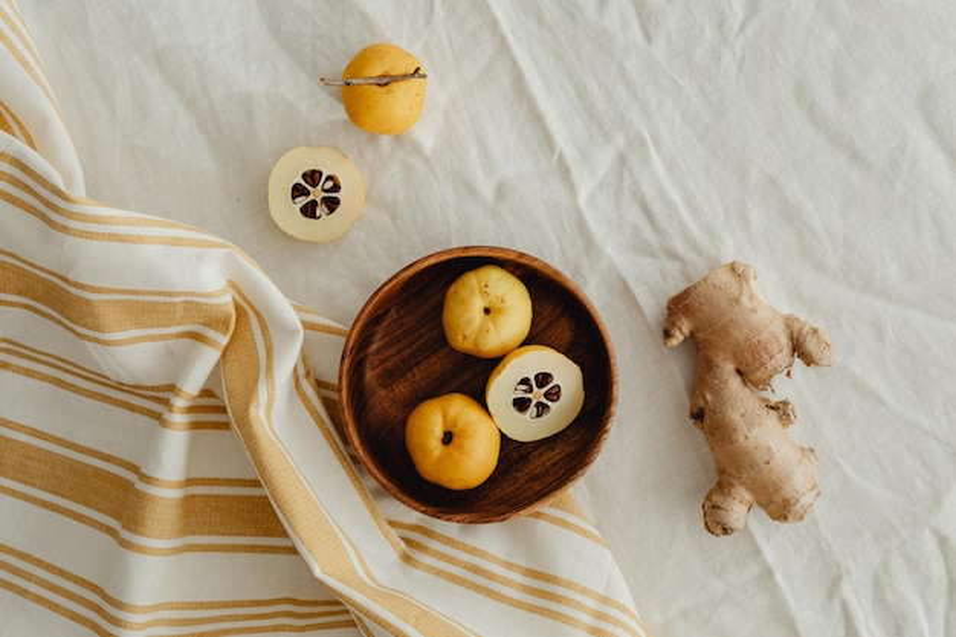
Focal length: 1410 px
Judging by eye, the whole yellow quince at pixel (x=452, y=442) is 27.2 inches from the camera.
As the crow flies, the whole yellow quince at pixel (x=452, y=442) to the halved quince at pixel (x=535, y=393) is 1.9 inches.
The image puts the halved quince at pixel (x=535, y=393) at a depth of 27.7 inches.
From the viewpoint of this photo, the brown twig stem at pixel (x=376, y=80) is 27.6 inches away.
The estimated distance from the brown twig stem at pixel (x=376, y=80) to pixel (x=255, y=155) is 3.4 inches.
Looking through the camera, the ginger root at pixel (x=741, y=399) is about 27.9 inches away.
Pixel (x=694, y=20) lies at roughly 29.3 inches from the camera.
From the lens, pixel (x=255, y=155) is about 29.3 inches away.
